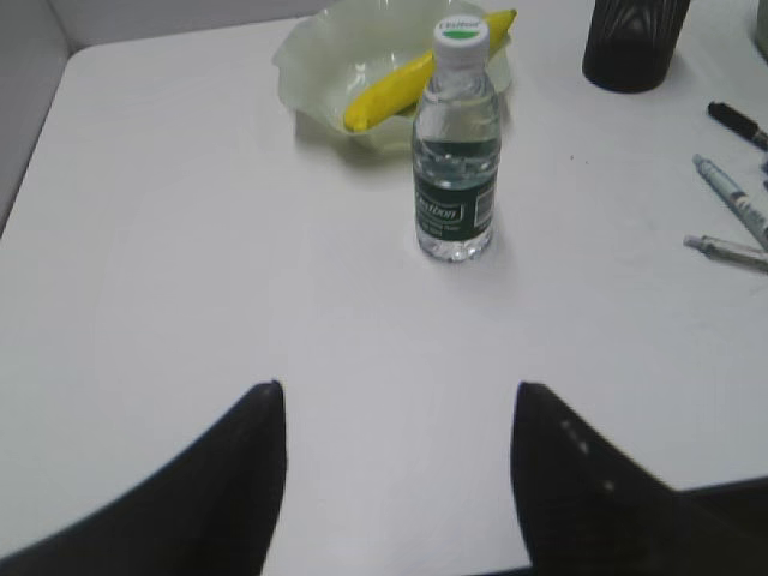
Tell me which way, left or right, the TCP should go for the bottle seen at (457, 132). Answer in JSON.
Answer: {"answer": "right"}
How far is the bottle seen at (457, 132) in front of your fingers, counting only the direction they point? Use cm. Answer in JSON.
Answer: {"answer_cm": 25.8}
